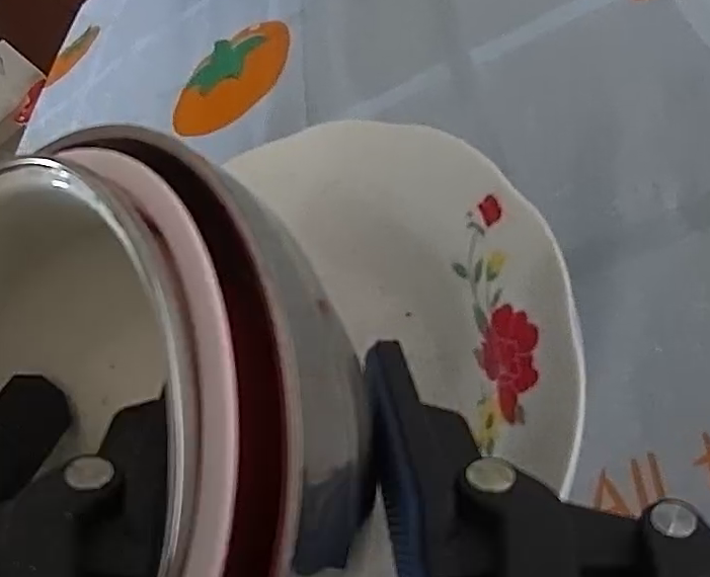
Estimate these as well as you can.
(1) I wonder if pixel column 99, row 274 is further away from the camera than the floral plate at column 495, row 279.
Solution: no
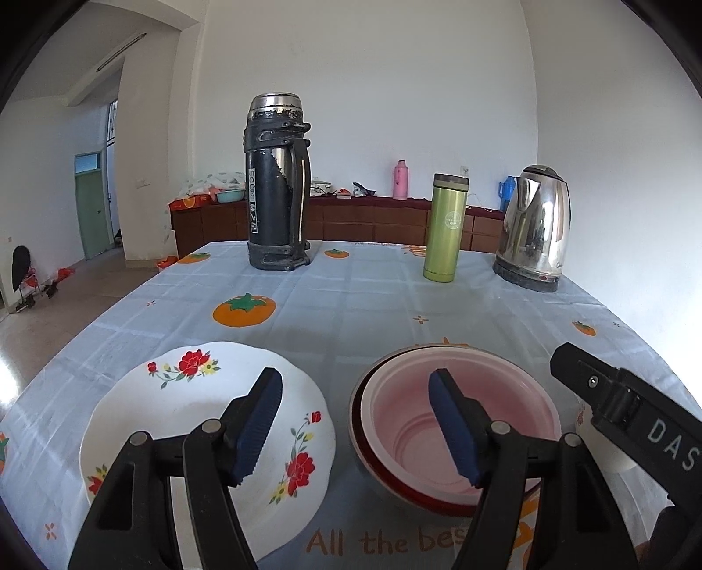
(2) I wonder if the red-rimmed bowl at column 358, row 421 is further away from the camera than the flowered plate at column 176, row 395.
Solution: no
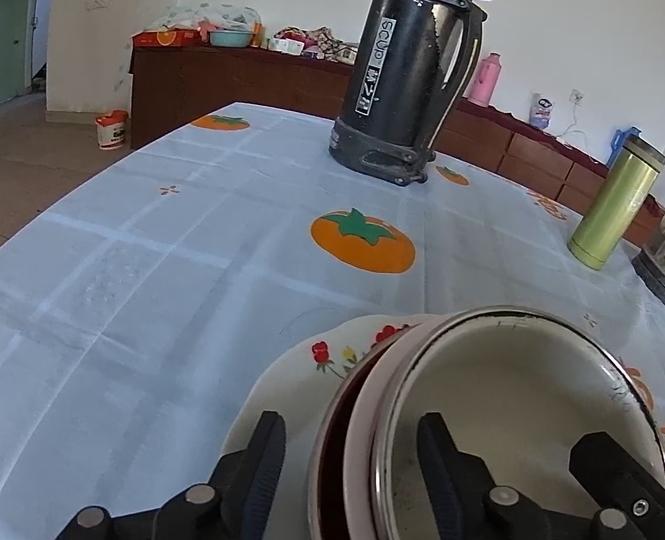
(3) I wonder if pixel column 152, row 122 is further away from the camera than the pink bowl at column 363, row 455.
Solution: yes
